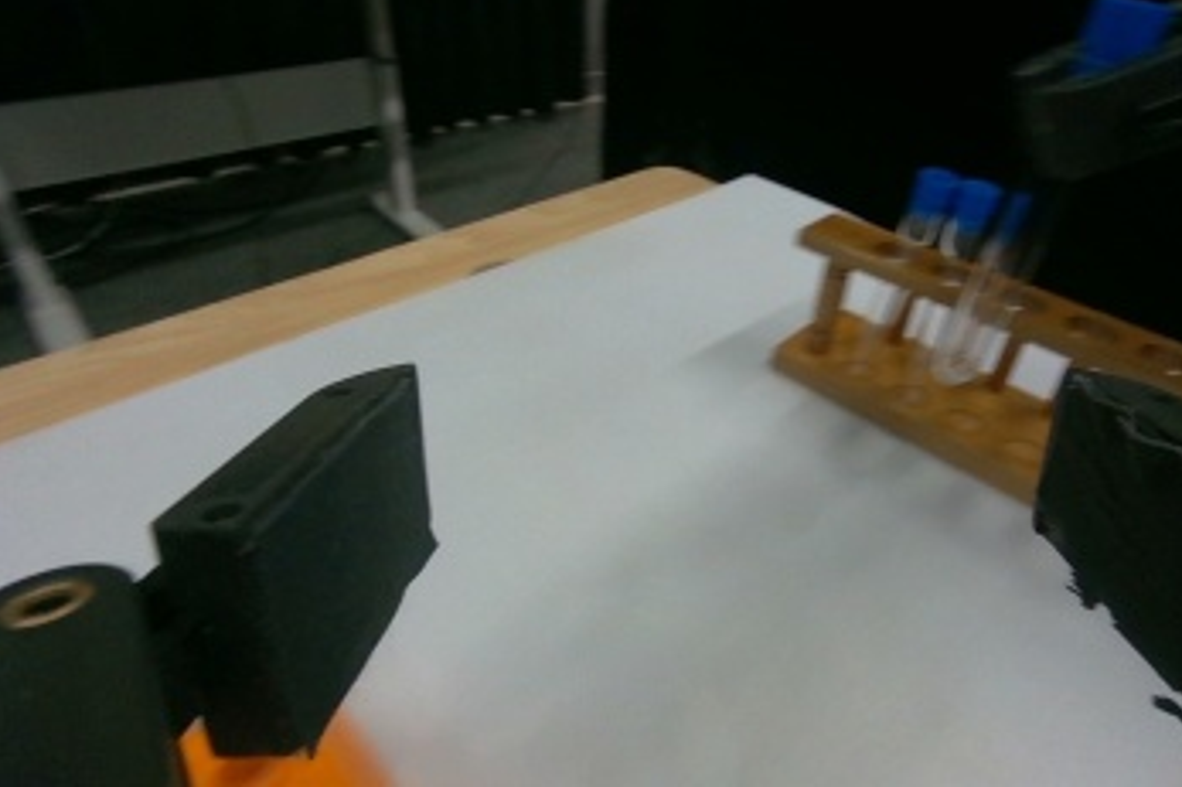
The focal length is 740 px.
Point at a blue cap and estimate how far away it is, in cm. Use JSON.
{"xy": [1129, 22], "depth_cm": 17.9}
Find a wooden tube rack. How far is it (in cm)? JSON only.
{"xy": [979, 420], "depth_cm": 36.8}
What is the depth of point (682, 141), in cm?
143.3
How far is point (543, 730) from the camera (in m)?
0.242
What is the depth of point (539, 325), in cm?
43.1
